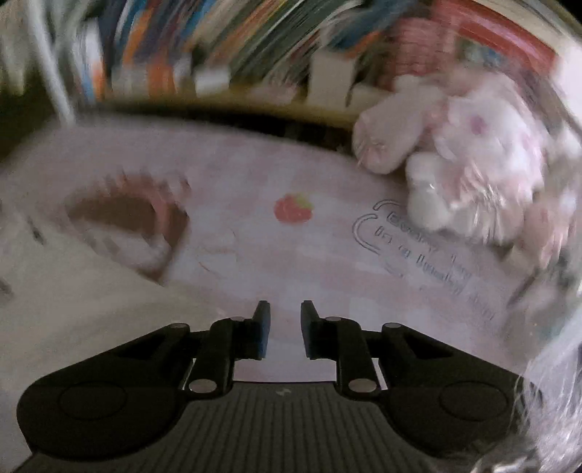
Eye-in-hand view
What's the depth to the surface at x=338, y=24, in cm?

25.8 centimeters.

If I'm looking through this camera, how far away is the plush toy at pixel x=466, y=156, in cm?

19.4 centimeters.

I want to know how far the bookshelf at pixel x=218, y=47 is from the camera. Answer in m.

0.330 meters.

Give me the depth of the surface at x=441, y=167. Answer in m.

0.212 meters.

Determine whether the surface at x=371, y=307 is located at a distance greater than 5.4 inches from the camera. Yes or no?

Yes.

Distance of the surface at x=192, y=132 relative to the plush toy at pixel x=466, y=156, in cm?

33.7 centimeters.

